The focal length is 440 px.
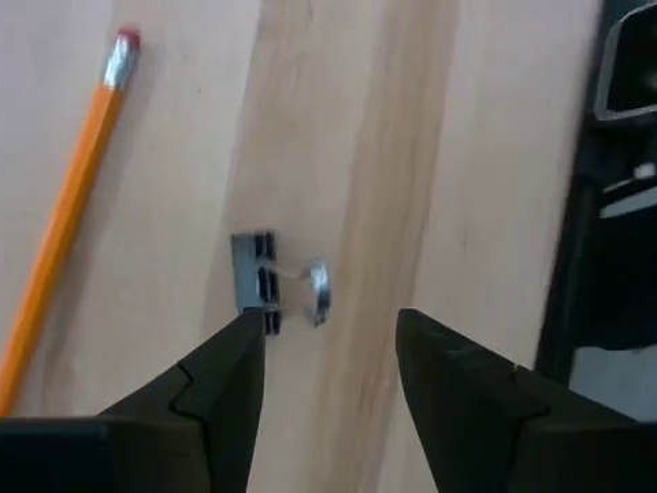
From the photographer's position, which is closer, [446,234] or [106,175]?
[106,175]

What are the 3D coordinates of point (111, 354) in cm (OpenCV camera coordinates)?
(-6.9, 3.4, 13.5)

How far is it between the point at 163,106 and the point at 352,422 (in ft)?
0.42

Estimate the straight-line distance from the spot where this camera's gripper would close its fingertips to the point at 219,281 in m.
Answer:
0.05

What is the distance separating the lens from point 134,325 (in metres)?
0.14

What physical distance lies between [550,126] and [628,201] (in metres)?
0.04

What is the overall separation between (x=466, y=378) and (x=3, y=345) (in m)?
0.13

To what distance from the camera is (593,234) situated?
18.6 cm

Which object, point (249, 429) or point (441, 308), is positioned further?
point (441, 308)

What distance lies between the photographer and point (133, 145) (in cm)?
13.6

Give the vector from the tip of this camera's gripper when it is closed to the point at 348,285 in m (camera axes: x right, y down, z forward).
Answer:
(0.006, -0.006, 0.053)

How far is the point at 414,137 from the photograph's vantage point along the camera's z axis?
0.560ft

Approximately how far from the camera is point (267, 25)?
0.493ft

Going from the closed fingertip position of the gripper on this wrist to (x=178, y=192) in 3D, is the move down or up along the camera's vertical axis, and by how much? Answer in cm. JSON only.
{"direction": "up", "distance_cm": 3.8}

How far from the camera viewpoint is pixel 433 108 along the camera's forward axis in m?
0.17

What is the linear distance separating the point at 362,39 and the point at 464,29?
44 millimetres

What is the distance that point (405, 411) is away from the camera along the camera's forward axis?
0.564ft

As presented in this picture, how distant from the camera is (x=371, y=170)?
0.542 ft

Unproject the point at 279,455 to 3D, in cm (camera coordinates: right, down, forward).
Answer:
(-1.7, 7.4, 15.5)

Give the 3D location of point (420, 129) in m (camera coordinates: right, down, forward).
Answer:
(0.035, -0.044, 0.172)

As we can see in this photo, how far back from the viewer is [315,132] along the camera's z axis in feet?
0.52

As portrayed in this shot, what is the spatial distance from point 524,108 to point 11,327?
0.666ft

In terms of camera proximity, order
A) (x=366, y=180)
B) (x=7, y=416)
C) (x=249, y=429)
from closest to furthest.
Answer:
(x=249, y=429) < (x=7, y=416) < (x=366, y=180)

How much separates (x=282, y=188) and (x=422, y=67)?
0.07 meters

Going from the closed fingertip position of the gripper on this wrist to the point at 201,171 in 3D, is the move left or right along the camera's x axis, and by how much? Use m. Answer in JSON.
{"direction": "left", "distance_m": 0.043}

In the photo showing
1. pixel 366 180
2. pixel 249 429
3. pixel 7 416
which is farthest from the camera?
pixel 366 180

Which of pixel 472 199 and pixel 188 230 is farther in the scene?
pixel 472 199
